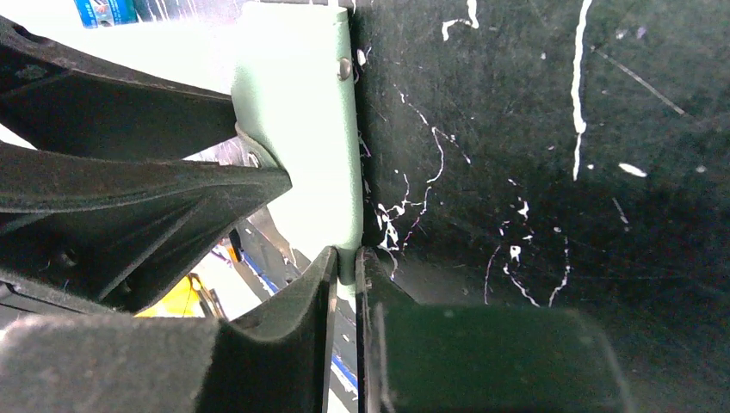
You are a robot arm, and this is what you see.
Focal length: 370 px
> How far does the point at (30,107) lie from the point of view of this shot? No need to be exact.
It's about 12 cm away.
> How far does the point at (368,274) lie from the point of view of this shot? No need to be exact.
It's about 11 cm away.
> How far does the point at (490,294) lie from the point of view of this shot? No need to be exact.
It's about 11 cm away.
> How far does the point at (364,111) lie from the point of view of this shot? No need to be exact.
It's about 12 cm away.
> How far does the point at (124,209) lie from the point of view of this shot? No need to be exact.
It's about 12 cm away.
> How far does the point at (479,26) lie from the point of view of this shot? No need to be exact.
It's about 8 cm away.
